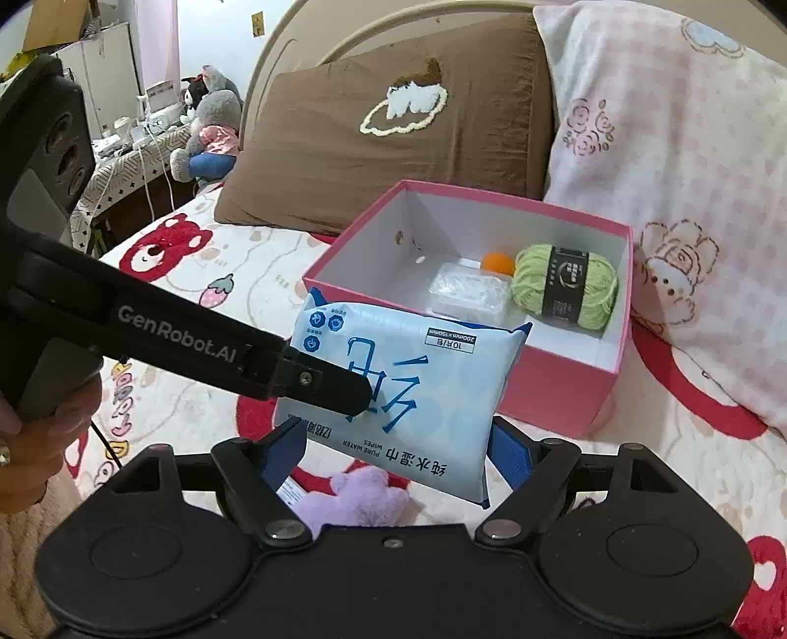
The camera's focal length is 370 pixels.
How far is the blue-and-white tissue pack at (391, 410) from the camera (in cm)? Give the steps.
Real size ≈ 6.4 cm
Opposite edges: (378, 466), (415, 314)
Size in the image = √((415 − 378)² + (466 − 314)²) = 156 px
Distance from the camera = focal length × real size / size in the image = 370 × 6.4 / 156 = 15.2 cm
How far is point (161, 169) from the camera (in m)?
1.002
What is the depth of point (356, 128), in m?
0.486
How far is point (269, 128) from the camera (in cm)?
60.3
